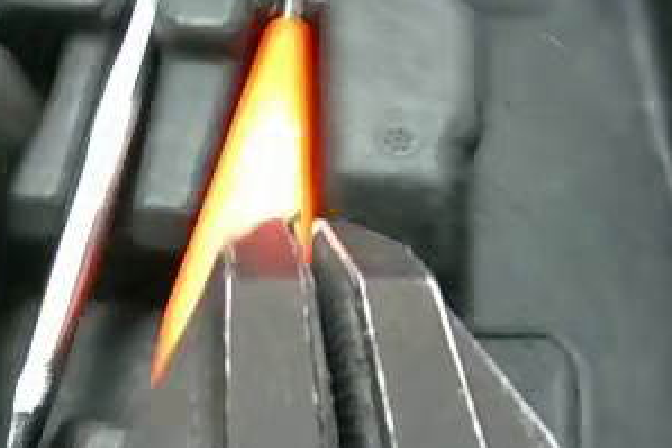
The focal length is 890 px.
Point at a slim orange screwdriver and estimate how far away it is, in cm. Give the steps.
Location: (266, 174)
Edges: (221, 156), (317, 188)
Apparent size = sqrt((317 - 221)**2 + (188 - 156)**2) = 101 px
Physical size ~ 1.3 cm
Depth = focal length * physical size / apparent size = 890 * 1.3 / 101 = 11.5 cm
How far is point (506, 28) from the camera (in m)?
0.142
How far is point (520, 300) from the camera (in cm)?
11.9
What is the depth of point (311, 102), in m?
0.116
